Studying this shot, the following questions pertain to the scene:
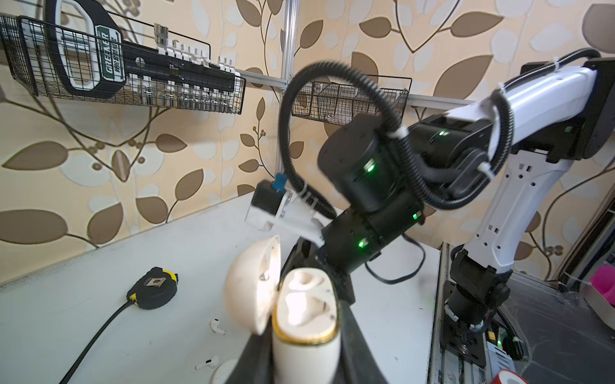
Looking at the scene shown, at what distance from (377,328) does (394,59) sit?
71.7 centimetres

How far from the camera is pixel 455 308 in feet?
1.441

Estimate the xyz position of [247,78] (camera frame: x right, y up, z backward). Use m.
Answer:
(-0.208, 0.373, -0.754)

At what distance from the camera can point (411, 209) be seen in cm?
20.2

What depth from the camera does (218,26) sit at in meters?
0.629

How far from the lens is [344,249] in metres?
0.223

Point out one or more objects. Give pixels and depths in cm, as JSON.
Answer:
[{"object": "cream charging case", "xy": [306, 332], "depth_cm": 6.2}]

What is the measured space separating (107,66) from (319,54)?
26.44 inches

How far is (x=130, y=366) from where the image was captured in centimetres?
31.5

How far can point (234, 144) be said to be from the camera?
80.1cm

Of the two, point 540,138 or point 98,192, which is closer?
point 540,138

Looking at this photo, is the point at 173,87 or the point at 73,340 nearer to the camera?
the point at 73,340

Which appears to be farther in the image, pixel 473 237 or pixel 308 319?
pixel 473 237

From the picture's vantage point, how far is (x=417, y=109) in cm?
68.3

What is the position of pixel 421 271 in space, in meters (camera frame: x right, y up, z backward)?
(0.312, -0.203, -0.584)

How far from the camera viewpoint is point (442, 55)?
2.031 ft

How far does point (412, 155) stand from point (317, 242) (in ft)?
0.411

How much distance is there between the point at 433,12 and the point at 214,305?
89.4 cm
